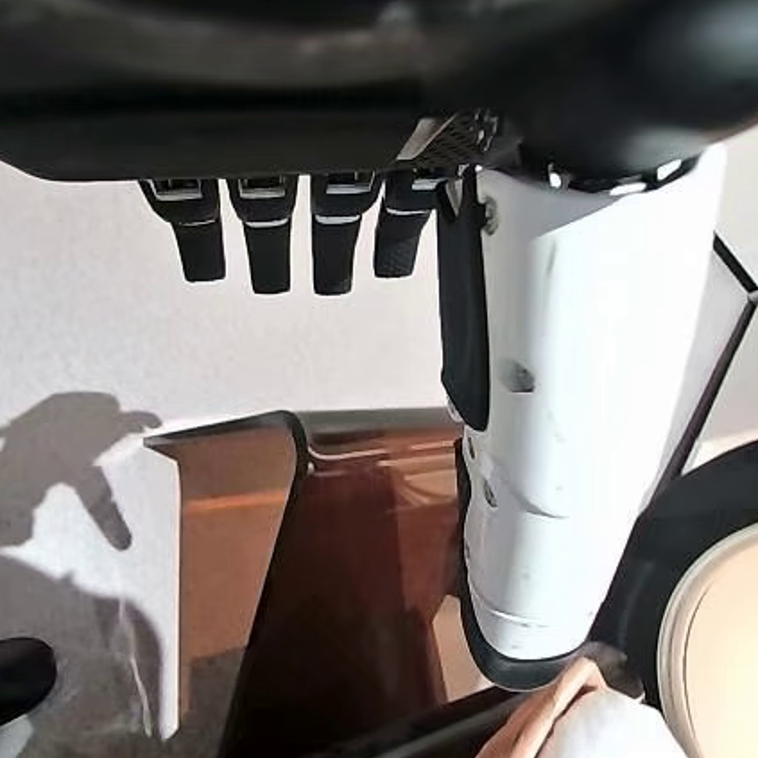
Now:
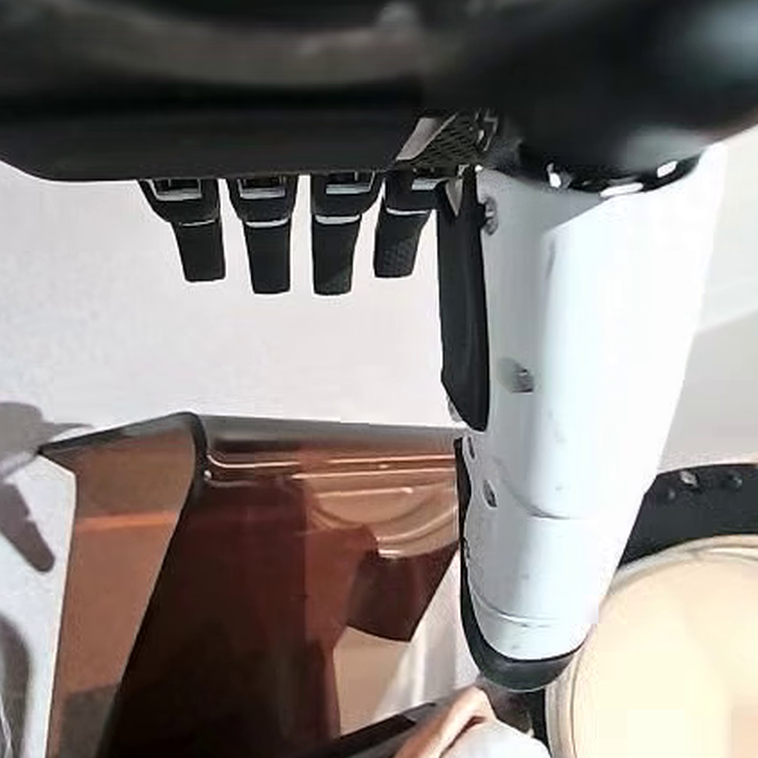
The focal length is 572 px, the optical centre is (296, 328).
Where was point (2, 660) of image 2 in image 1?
[133, 631]
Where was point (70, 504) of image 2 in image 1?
[175, 489]
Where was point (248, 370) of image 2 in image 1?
[328, 350]
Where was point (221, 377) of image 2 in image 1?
[302, 359]
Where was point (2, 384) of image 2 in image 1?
[105, 383]
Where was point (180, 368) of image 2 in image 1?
[263, 354]
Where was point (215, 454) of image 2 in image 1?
[314, 447]
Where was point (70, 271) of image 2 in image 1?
[154, 270]
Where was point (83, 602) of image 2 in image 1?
[197, 578]
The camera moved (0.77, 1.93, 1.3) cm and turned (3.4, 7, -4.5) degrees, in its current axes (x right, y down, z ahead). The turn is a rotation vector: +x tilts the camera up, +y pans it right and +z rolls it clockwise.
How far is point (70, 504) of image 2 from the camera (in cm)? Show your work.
In image 1: (175, 489)
Lens distortion: small
Without the rotation = (175, 489) rotated by (-3.4, -7, 4.5) degrees = (82, 519)
Shift in y = 519 − 504 = 15 px
Pixels from centre = 519 − 328 = 191 px
Depth = (focal length × move down − pixels from centre × move ahead) ÷ shift = (572 × 1.93 − 191 × 1.3) ÷ 15 = (1103.96 − 248.3) ÷ 15 = 855.66 ÷ 15 = 57.0 cm
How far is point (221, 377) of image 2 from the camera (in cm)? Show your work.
In image 1: (302, 359)
Lens distortion: small
Without the rotation = (302, 359) rotated by (-3.4, -7, 4.5) degrees = (228, 391)
Shift in y = 391 − 377 = 14 px
Pixels from centre = 391 − 328 = 63 px
Depth = (focal length × move down − pixels from centre × move ahead) ÷ shift = (572 × 1.93 − 63 × 1.3) ÷ 14 = (1103.96 − 81.9) ÷ 14 = 1022.06 ÷ 14 = 73.0 cm
